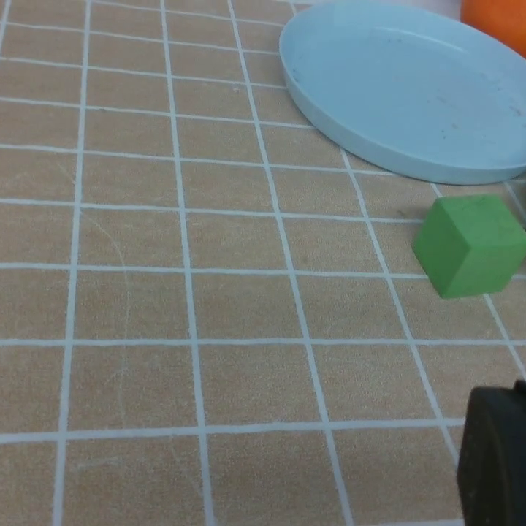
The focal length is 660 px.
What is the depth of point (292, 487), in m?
0.225
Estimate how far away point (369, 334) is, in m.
0.280
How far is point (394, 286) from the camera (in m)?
0.303
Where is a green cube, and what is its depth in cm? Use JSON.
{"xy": [470, 245], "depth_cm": 28.4}
